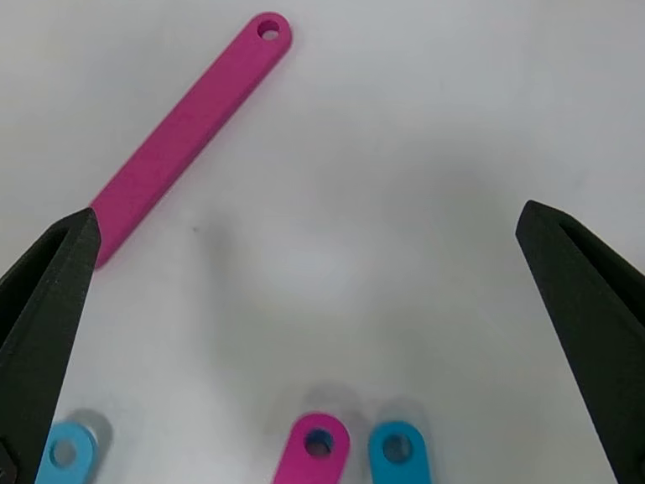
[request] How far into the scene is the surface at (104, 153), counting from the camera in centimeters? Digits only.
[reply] 21.0
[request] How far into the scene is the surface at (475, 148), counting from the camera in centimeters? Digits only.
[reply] 21.0
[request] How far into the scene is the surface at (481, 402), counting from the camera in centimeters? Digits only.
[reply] 18.6
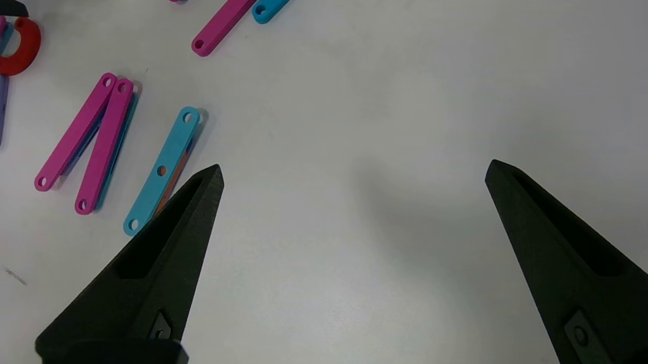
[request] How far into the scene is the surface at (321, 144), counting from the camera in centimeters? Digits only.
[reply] 26.9
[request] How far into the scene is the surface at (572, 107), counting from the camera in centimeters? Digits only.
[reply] 22.7
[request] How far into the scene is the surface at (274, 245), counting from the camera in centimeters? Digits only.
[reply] 26.2
